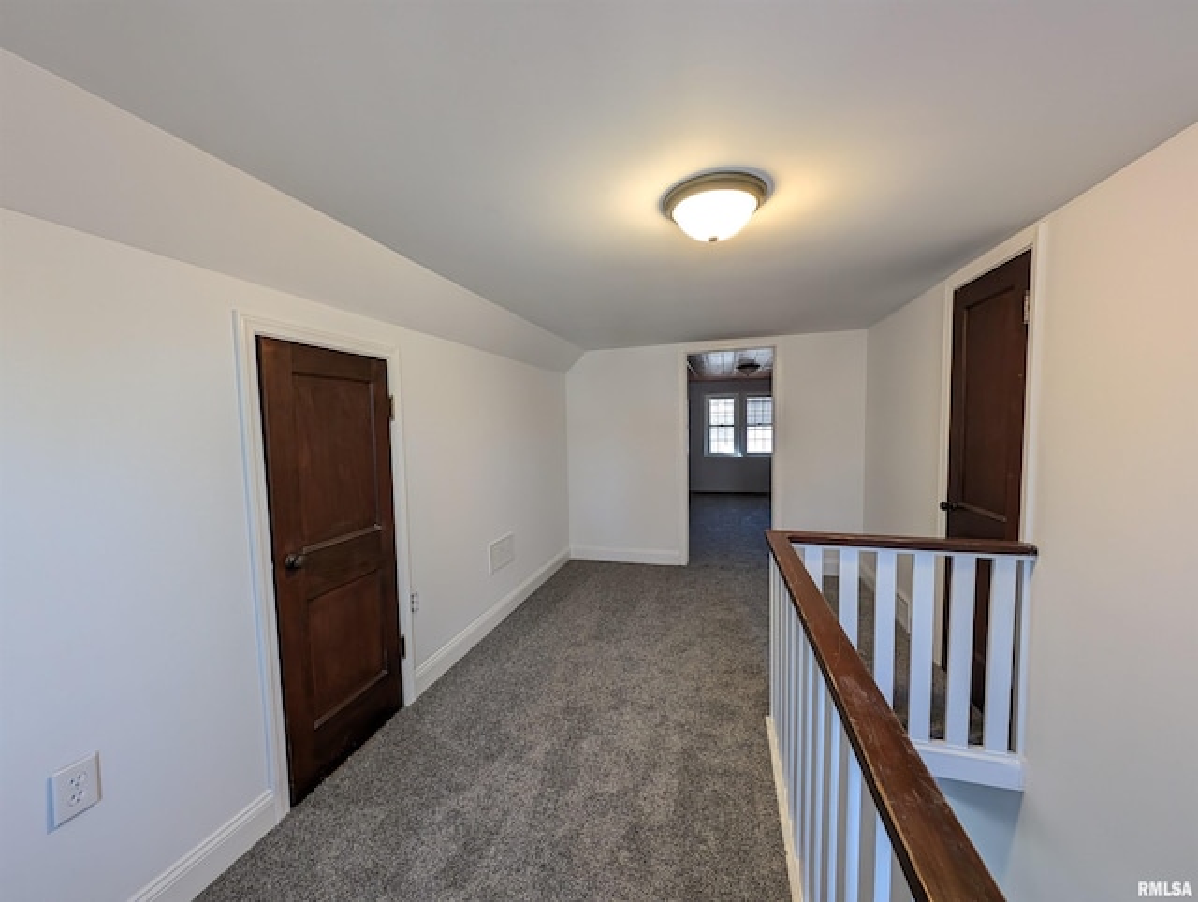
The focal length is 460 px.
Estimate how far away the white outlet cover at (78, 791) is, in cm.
121.4
